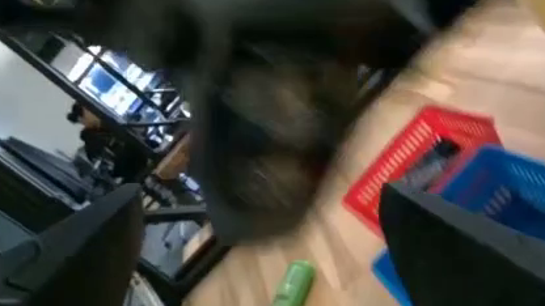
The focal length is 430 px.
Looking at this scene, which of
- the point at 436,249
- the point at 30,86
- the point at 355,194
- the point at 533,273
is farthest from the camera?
the point at 30,86

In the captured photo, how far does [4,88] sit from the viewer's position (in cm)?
321.8

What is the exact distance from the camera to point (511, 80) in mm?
519

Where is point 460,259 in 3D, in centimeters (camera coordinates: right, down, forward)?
(3.3, 1.9, 8.1)

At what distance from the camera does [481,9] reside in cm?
67.2

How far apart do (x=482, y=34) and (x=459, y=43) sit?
0.038 metres

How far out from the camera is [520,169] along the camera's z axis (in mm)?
370

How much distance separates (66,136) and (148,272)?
9.896 ft

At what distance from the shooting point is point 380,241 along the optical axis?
0.505 metres

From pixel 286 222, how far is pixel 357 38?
46 mm

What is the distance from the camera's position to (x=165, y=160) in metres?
1.780

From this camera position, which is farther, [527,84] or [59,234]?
[527,84]

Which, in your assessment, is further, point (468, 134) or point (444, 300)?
point (468, 134)

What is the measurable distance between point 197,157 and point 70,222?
30 millimetres

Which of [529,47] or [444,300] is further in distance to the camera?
[529,47]

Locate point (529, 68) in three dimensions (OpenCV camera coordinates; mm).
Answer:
(291, -97, 510)

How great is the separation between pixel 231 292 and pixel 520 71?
49.7 centimetres

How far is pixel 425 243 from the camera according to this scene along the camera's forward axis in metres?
0.092

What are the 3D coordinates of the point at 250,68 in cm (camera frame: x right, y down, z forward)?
(-0.4, -1.7, 8.4)

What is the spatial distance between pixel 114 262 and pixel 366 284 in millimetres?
433

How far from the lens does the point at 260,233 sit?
105 mm

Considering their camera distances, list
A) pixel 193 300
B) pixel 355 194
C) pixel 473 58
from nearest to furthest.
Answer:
1. pixel 355 194
2. pixel 473 58
3. pixel 193 300

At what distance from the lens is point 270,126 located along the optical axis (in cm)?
8.9
